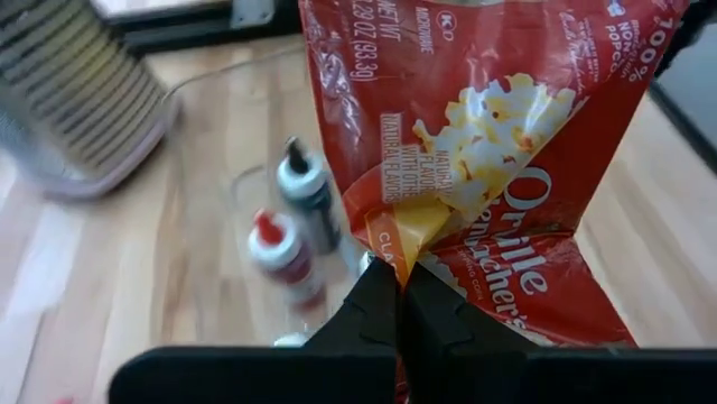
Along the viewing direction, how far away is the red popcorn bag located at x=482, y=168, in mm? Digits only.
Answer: 92
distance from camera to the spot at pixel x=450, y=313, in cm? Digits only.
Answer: 6.9
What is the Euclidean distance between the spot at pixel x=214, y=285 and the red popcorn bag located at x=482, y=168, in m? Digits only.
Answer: 0.265
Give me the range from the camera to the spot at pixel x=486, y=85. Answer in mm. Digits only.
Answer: 92
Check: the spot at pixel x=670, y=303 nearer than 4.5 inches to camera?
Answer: No
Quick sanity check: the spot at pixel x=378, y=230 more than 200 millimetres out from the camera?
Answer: No
